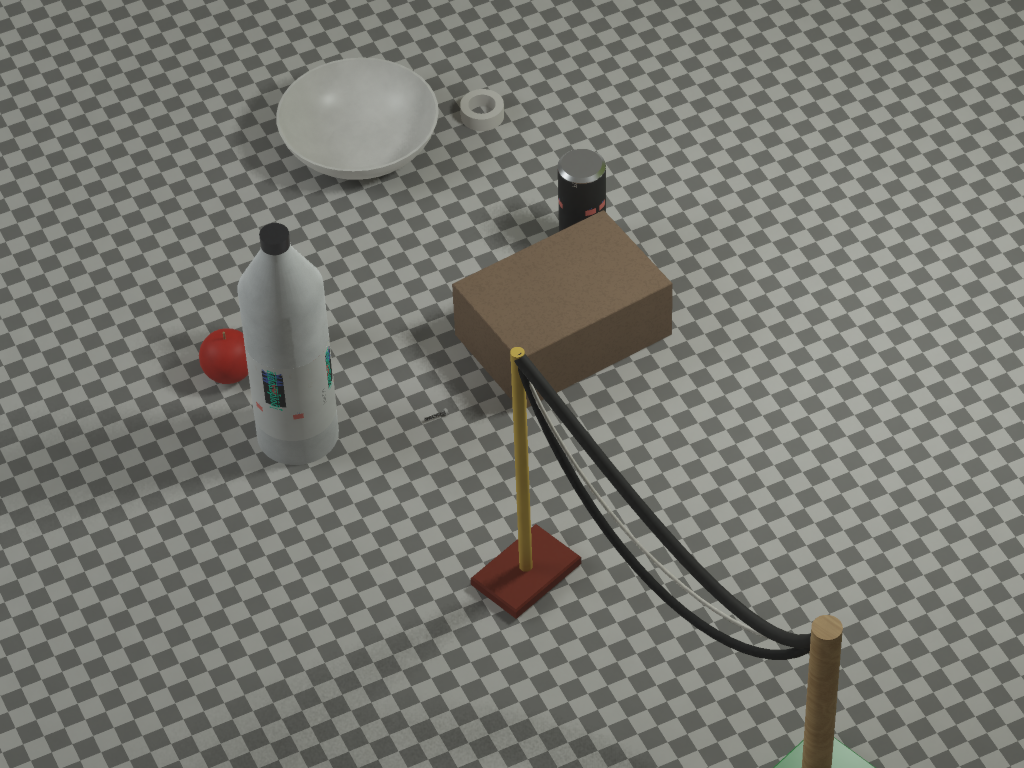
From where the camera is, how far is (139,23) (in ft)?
12.945

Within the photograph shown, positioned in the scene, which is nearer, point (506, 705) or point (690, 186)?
point (506, 705)

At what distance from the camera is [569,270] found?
354.4 cm

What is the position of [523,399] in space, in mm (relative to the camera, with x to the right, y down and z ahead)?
(11, 15, 3159)

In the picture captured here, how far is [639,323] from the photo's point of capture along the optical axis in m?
3.542

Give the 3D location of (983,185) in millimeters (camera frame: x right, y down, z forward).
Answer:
(538, -226, 3728)

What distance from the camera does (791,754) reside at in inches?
126.14

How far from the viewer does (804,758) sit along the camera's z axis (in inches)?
123.69

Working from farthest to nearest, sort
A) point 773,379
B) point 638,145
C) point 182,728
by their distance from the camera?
point 638,145
point 773,379
point 182,728

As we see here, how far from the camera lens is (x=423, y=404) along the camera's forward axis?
3534mm

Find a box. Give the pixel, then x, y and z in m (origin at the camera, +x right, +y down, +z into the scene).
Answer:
[564, 305], at (0.056, -0.084, 3.510)

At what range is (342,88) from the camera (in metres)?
3.827

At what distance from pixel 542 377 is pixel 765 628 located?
0.318 m

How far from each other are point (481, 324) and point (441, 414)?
106 mm

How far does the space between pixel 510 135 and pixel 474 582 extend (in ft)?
2.178

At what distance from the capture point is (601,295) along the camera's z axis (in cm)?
351.8

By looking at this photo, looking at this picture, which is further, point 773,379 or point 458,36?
point 458,36

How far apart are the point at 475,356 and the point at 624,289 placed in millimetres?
183
